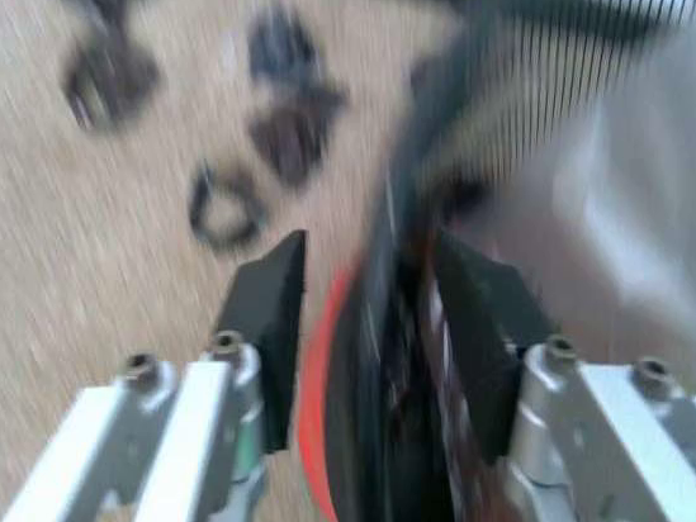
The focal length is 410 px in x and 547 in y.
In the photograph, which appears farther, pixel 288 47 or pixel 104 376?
pixel 288 47

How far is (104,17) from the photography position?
35.0 cm

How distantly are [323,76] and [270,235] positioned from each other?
0.439 ft

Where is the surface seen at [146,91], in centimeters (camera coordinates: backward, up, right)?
(-35.0, 10.9, -17.3)

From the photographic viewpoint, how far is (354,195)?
15.29 inches

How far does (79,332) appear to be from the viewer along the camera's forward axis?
0.30 m

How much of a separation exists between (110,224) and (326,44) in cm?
23.5

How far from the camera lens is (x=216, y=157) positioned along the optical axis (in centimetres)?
35.7

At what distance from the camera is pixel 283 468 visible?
32.2 centimetres

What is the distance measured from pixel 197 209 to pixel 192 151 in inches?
1.57

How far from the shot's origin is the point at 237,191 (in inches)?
14.04

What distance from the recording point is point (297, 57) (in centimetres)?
39.8

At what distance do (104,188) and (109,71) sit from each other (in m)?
0.08

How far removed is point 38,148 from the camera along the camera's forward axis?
31.8 cm

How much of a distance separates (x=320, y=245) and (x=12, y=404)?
0.802 feet

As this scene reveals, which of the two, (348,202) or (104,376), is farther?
(348,202)

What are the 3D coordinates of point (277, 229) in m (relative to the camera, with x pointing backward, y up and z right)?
(-0.359, 0.020, -0.061)

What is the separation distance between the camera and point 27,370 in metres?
0.29

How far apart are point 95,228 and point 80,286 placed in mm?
36

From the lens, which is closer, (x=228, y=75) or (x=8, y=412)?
(x=8, y=412)

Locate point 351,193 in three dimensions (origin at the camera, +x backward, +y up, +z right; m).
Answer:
(-0.388, 0.047, 0.004)
